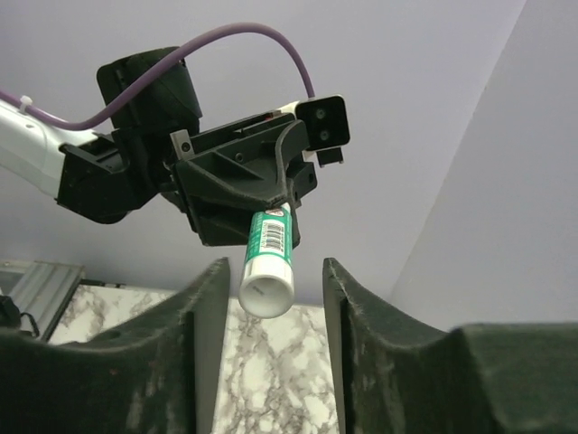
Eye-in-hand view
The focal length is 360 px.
> Would a 3 cm slot accommodate the glue stick widthwise? Reply YES or NO.
YES
> Estimate the distance from the camera to the glue stick. (in cm) Roughly is fine. Tell me briefly.
Depth: 13 cm.
